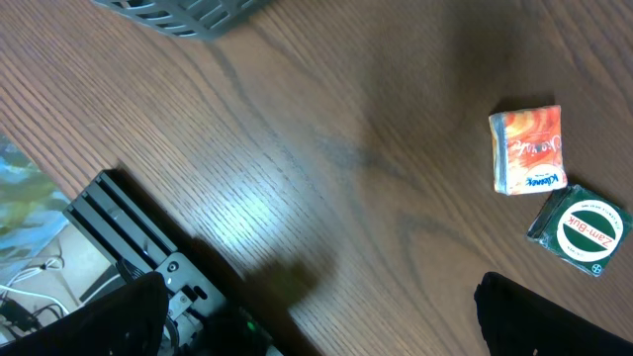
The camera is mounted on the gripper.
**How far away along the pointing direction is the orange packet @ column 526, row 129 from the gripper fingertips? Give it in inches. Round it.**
Approx. 8 in.

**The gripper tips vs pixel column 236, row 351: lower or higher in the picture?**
Higher.

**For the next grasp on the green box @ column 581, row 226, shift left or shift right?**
Right.

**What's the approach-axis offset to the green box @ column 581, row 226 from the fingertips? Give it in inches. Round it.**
Approx. 6 in.

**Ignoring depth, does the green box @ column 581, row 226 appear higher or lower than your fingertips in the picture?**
Higher.

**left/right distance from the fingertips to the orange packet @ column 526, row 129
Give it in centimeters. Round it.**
Right 18 cm.

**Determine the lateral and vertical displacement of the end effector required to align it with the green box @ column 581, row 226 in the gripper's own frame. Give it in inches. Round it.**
Right 9 in and down 4 in.

